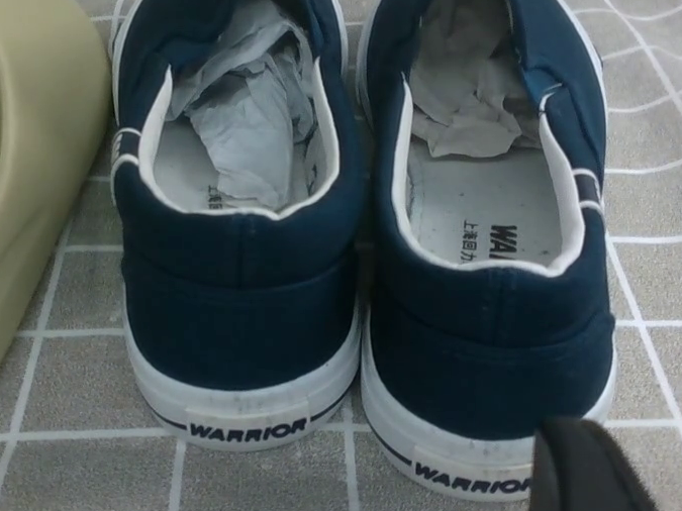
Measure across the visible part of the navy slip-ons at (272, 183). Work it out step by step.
Actual size ≈ 6.9 cm
Endpoints: (114, 199), (365, 174)
Size in the image = √((365 − 114)² + (199 − 174)²) = 252 px
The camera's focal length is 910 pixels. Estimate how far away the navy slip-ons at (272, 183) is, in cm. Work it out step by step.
Depth = focal length × actual size ÷ size in the image = 910 × 6.9 ÷ 252 = 24.9 cm
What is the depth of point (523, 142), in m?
0.299
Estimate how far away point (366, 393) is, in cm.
27.1
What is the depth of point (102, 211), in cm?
37.2
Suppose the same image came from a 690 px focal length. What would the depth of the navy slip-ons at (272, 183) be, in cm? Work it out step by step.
Depth = focal length × actual size ÷ size in the image = 690 × 6.9 ÷ 252 = 18.9 cm
